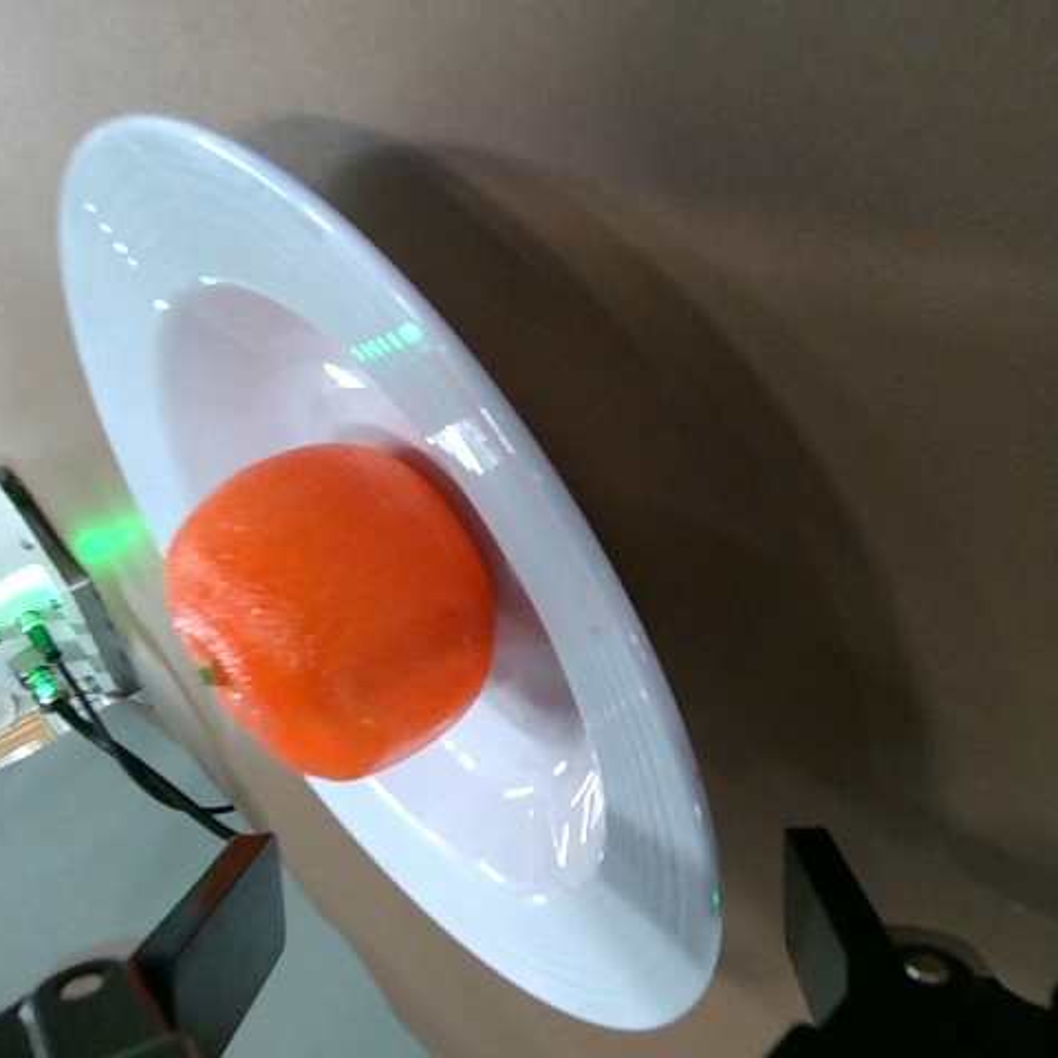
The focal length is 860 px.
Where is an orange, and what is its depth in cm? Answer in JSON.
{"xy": [329, 583], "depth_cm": 16.5}
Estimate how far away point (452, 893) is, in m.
0.24
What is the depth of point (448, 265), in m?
0.16
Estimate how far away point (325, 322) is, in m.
0.13
